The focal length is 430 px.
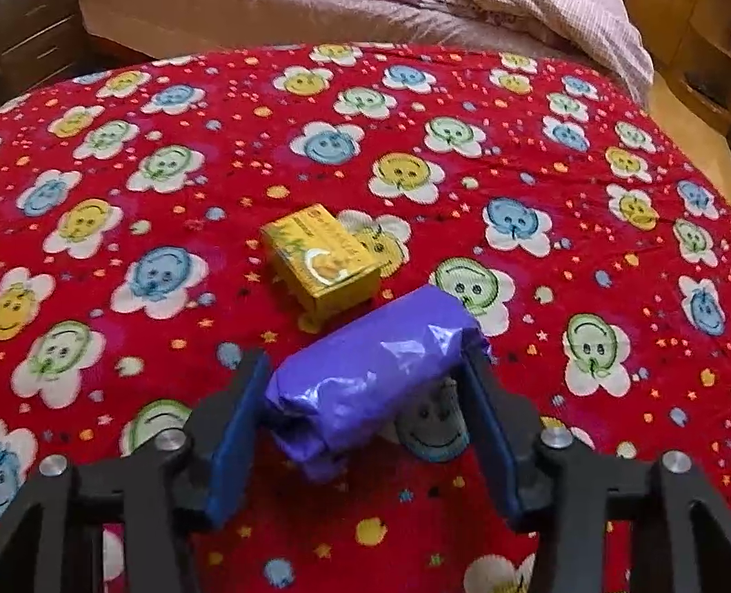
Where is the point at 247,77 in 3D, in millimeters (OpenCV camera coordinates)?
(-80, -145, 249)

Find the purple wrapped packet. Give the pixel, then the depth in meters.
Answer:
(375, 379), 0.103 meters

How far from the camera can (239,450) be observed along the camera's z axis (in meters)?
0.088

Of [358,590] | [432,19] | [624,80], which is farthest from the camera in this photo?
[432,19]

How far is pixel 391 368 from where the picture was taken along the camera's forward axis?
106 mm

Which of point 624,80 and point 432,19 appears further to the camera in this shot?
point 432,19

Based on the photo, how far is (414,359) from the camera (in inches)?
4.26

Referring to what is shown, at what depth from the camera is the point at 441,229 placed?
181 mm

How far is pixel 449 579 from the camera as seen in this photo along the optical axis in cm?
10.2

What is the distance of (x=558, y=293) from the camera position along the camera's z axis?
166 mm

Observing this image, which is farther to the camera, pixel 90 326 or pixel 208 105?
pixel 208 105

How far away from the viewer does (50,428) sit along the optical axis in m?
0.112

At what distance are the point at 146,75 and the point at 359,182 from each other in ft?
0.652

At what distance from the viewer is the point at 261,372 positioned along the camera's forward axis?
0.109m

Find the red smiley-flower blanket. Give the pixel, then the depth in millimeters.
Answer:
(167, 124), 215 millimeters

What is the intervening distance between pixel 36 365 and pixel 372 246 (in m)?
0.145

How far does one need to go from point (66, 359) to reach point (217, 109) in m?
0.170

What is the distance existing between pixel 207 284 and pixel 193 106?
139 mm

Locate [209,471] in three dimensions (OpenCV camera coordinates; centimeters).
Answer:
(-3.0, 3.5, 7.4)
